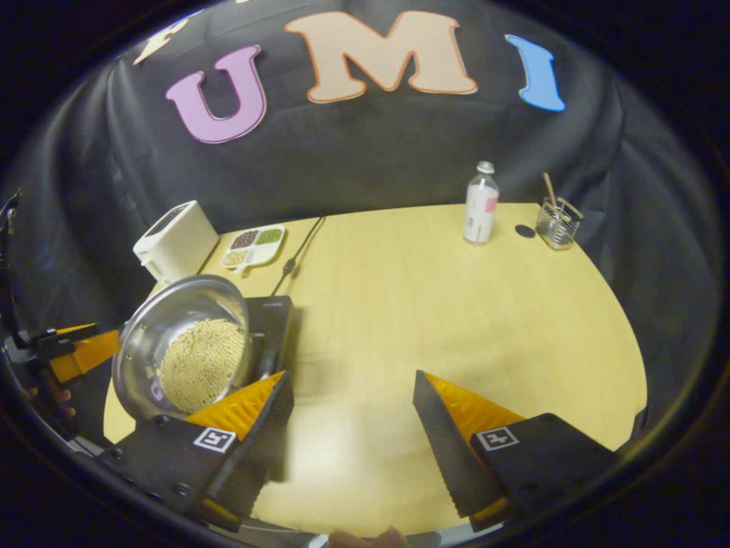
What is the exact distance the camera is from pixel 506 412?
85 mm

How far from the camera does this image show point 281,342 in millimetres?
314

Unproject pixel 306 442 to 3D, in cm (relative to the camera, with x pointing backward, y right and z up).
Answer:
(-24.8, -7.6, -25.8)

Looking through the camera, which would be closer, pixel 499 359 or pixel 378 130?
pixel 499 359

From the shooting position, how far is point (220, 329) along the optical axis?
0.325m

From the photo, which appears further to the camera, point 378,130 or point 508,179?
point 508,179

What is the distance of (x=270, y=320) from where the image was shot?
0.342 meters

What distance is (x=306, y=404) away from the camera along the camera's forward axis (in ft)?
0.964

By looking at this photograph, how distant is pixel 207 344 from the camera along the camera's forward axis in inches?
12.01

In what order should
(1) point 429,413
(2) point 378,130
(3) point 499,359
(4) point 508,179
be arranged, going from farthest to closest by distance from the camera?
(4) point 508,179
(2) point 378,130
(3) point 499,359
(1) point 429,413

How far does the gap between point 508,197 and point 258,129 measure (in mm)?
684

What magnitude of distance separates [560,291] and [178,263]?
841 millimetres

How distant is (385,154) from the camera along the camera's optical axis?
50.2cm

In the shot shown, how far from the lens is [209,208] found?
579mm

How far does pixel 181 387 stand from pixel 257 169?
0.545 meters

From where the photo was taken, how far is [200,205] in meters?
0.559

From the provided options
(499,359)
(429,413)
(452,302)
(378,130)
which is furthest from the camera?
(378,130)

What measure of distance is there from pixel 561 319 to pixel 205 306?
62.1 cm

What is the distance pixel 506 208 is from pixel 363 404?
2.181ft

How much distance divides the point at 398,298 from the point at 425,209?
335 mm

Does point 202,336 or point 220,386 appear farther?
point 202,336

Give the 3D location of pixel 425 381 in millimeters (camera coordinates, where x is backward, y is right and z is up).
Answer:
(-133, 38, -75)

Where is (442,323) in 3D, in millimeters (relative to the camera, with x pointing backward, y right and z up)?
(-368, 125, -90)
